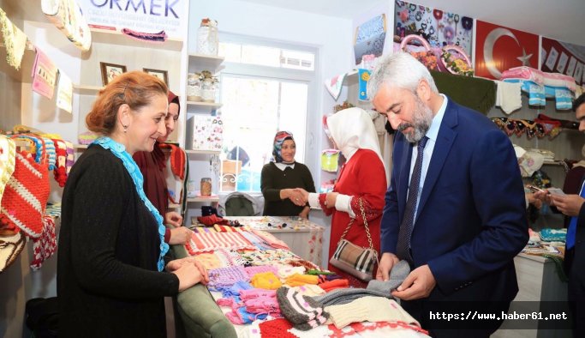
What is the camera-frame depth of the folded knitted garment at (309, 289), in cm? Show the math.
Opposite edges: (293, 289), (324, 290)
Actual size across the line of sight ≈ 11.7 cm
Size in the image = √((324 − 293)² + (290 − 289)²) = 31 px
Focal length ≈ 400 px
Distance from the camera = focal length × actual size / size in the image = 400 × 11.7 / 31 = 151.0 cm
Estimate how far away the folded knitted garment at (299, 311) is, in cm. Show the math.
Opposite edges: (276, 291), (324, 323)
Actual size across the line of sight ≈ 18.6 cm
Size in the image = √((324 − 276)² + (323 − 291)²) = 58 px
Distance from the camera = focal length × actual size / size in the image = 400 × 18.6 / 58 = 128.3 cm
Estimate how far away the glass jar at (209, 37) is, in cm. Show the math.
Opposite edges: (208, 17), (207, 55)
Actual size across the line of sight ≈ 37.4 cm
Size in the image = √((208 − 207)² + (55 − 17)²) = 38 px
Distance from the camera = focal length × actual size / size in the image = 400 × 37.4 / 38 = 393.7 cm
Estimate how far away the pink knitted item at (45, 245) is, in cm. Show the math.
Opposite edges: (46, 214), (39, 268)
Actual size across the line of sight ≈ 29.5 cm
Size in the image = √((46 − 39)² + (268 − 214)²) = 54 px
Distance from the camera = focal length × actual size / size in the image = 400 × 29.5 / 54 = 218.5 cm
